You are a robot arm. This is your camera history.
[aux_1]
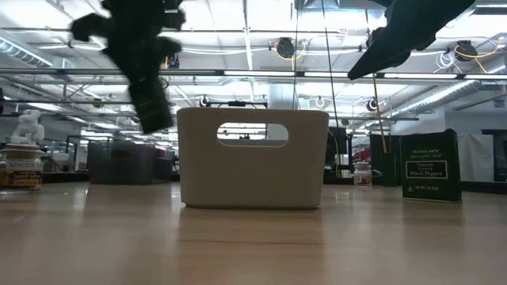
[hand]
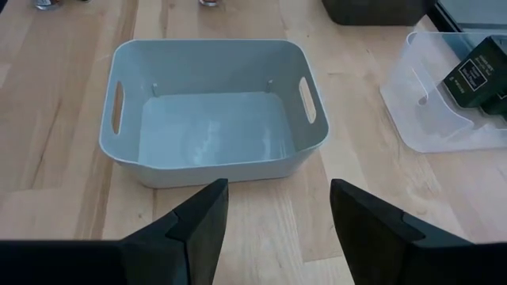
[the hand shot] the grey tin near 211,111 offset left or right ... left 0.067 m
